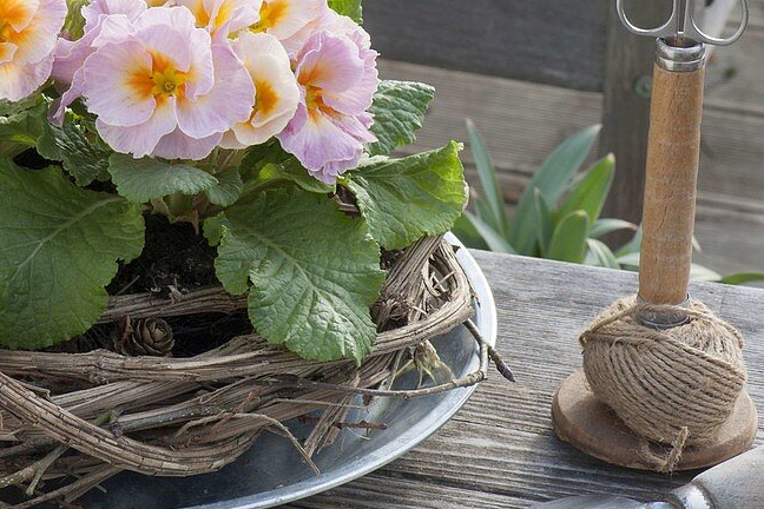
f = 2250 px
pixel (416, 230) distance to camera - 97.9 centimetres
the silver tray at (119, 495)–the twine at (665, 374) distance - 25.3 centimetres
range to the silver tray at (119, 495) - 98.6 centimetres
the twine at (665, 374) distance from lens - 101.5 centimetres
